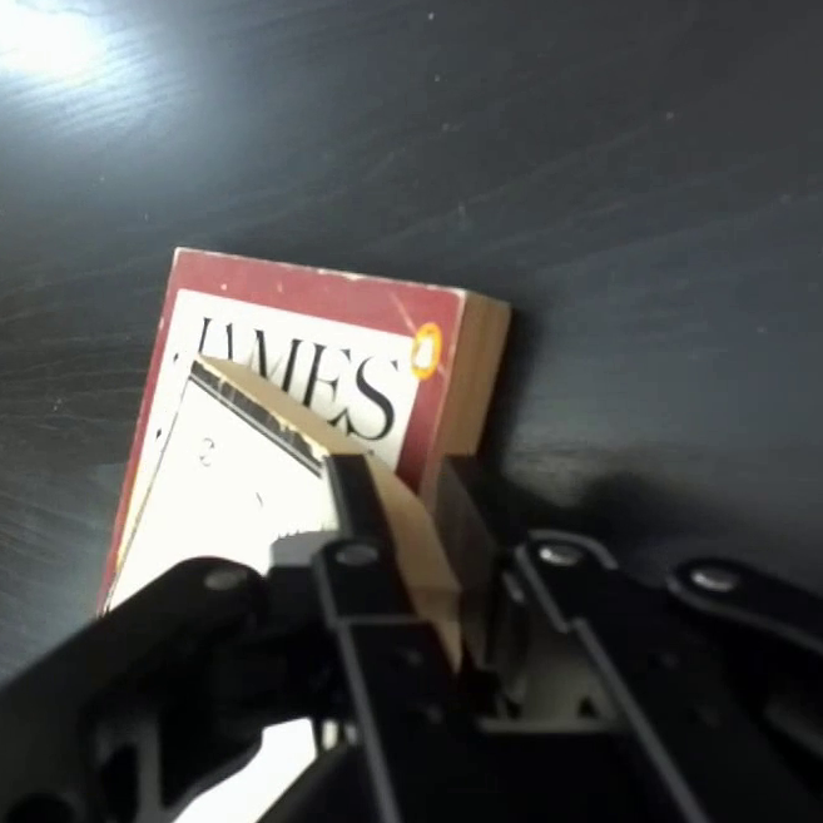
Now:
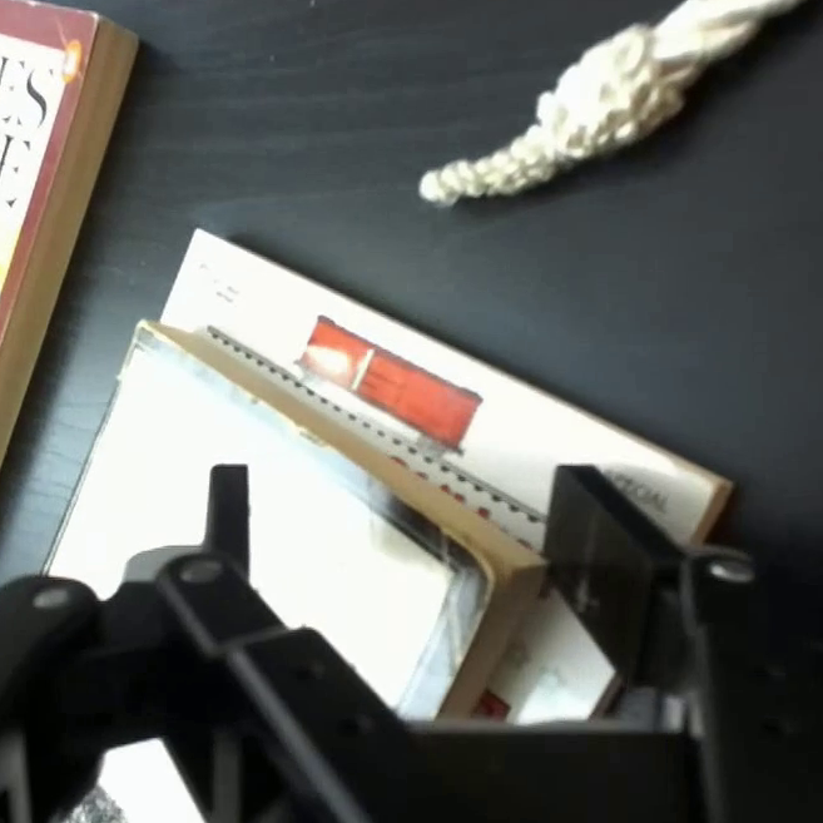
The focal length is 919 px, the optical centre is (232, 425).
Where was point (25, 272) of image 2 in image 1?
hidden
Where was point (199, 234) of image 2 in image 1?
hidden
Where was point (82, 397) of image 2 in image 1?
hidden
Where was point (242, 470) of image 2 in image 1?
moved
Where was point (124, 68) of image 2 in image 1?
[495, 349]
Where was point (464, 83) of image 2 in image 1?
out of view
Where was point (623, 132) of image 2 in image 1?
out of view
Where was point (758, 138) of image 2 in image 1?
out of view
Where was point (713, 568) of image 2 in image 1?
on the gripper
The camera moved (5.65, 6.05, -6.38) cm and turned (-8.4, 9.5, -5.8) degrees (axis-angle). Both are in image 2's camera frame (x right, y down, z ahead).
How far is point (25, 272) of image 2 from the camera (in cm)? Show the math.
Same point in image 1: hidden, so can't triangulate
Depth by eye ~ 26.7 cm
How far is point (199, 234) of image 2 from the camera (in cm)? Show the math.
Same point in image 1: hidden, so can't triangulate
Depth by eye ~ 24.2 cm
